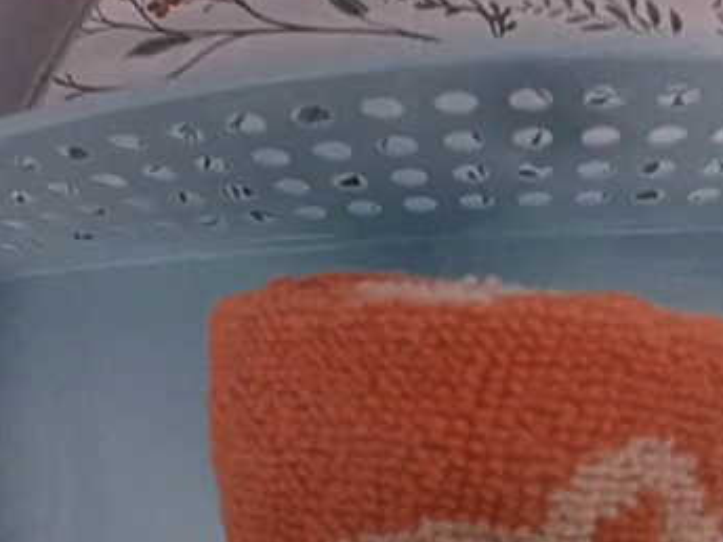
Prompt: Work out whether the spot at pixel <284, 454> or the spot at pixel <627, 150> is the more distant one. Format: JSON
Response: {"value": "spot at pixel <627, 150>"}

Prompt: From the camera, how far is the spot at pixel <545, 360> (centimetres)? Format: JSON
Response: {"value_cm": 5.8}

Prompt: What is the distance between the camera and the spot at pixel <610, 339> (centimetres)? Format: JSON
Response: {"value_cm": 5.9}

Prompt: How far into the scene is the spot at pixel <446, 341>, counting from the camera (centimetres)? Format: JSON
Response: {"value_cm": 6.1}

